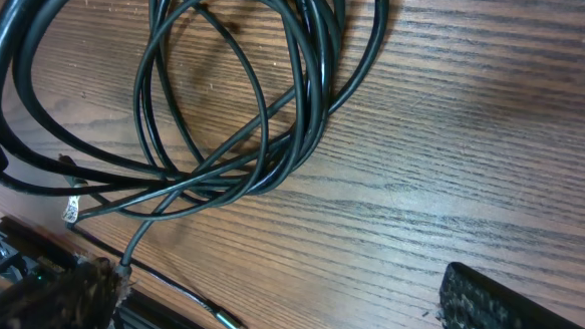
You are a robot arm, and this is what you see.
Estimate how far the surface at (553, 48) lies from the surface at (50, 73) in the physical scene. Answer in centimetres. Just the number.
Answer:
30.5
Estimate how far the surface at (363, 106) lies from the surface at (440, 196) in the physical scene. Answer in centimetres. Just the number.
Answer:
5.2
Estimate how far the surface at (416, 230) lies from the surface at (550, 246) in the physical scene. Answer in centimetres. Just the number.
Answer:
5.1
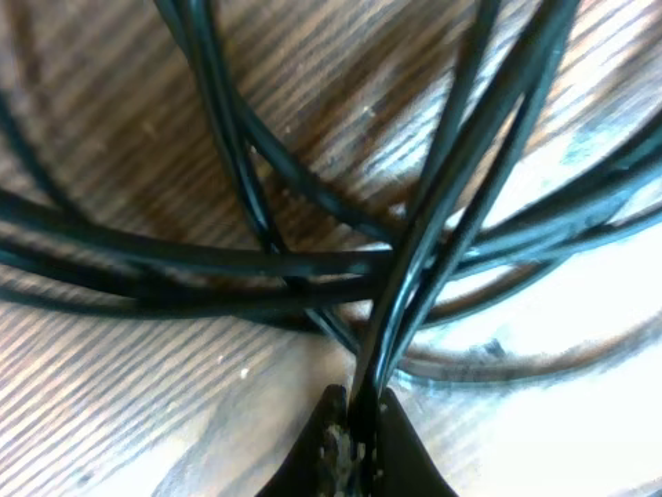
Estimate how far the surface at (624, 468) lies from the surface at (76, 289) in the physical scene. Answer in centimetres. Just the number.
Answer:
17.0
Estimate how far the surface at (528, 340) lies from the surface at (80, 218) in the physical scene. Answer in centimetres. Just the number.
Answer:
10.3
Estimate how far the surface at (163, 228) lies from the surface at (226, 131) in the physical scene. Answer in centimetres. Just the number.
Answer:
2.4
